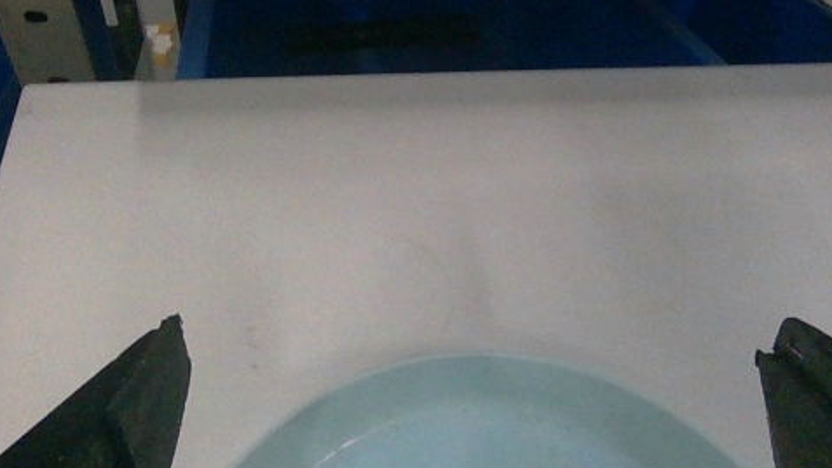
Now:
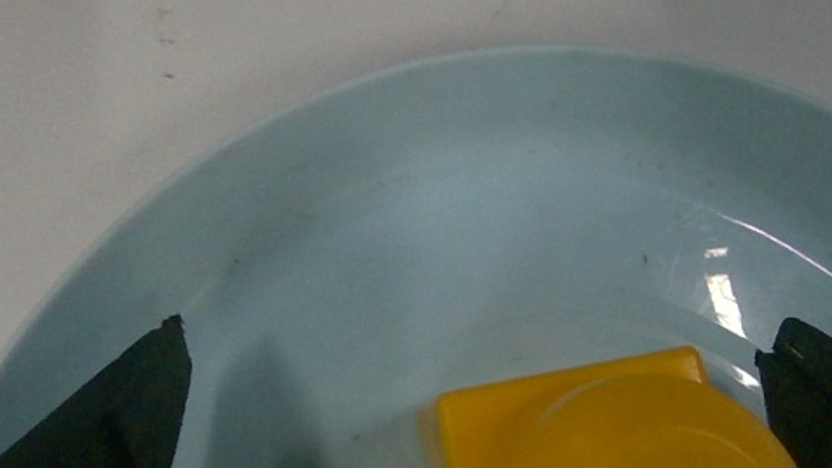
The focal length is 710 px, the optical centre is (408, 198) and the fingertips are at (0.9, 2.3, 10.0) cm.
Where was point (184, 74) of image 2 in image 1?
[263, 365]
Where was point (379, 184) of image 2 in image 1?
[378, 430]
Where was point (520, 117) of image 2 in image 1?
[461, 391]
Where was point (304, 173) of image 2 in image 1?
[337, 424]
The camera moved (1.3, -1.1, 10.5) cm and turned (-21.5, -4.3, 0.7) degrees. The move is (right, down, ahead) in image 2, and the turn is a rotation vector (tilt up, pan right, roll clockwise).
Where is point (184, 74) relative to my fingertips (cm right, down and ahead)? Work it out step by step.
In image 1: (263, 365)
Lens distortion: small
With the camera's turn undone = (263, 365) rotated by (21.5, 4.3, -0.7) degrees = (321, 96)
Shift in x = 321 − 184 = 137 px
Pixels from centre = 321 − 408 = -87 px
Depth = (focal length × move right − pixels from centre × move ahead) ÷ shift = (710 × 1.3 − (-87) × 10.5) ÷ 137 = (923 − (-913.5)) ÷ 137 = 1836.5 ÷ 137 = 13.4 cm
Right of the camera = (x − centre x) × depth ÷ focal length = (184 − 408) × 13.4 ÷ 710 = -4.2 cm
Down from the camera = (y − centre y) × depth ÷ focal length = (74 − 198) × 13.4 ÷ 710 = -2.3 cm
Offset = (right, down, depth) − fingertips = (-4.2, -2.3, 13.4) − (0.9, 2.3, 10.0) = (-5.1, -4.6, 3.4) cm
Is that point where the fingertips would close? no
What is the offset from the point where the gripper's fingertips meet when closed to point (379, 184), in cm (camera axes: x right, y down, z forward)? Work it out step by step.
In image 1: (378, 430)
Lens distortion: small
With the camera's turn undone = (378, 430) rotated by (21.5, 4.3, -0.7) degrees = (433, 156)
Shift in x = 433 − 379 = 54 px
Pixels from centre = 433 − 408 = 25 px
Depth = (focal length × move right − pixels from centre × move ahead) ÷ shift = (710 × 1.3 − 25 × 10.5) ÷ 54 = (923 − 262.5) ÷ 54 = 660.5 ÷ 54 = 12.2 cm
Right of the camera = (x − centre x) × depth ÷ focal length = (379 − 408) × 12.2 ÷ 710 = -0.5 cm
Down from the camera = (y − centre y) × depth ÷ focal length = (184 − 198) × 12.2 ÷ 710 = -0.2 cm
Offset = (right, down, depth) − fingertips = (-0.5, -0.2, 12.2) − (0.9, 2.3, 10.0) = (-1.4, -2.5, 2.2) cm
Is that point where the fingertips would close? no
